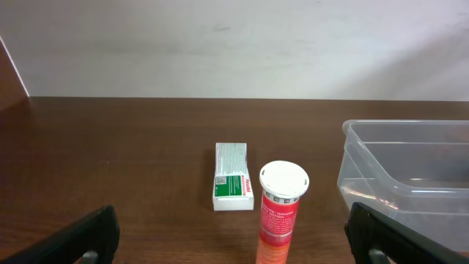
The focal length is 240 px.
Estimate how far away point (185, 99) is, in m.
0.614
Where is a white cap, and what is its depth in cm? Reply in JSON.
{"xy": [283, 176], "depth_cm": 16.4}
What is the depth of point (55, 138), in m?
0.451
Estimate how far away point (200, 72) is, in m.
0.591
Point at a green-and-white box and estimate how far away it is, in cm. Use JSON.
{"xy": [233, 196], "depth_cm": 29.4}
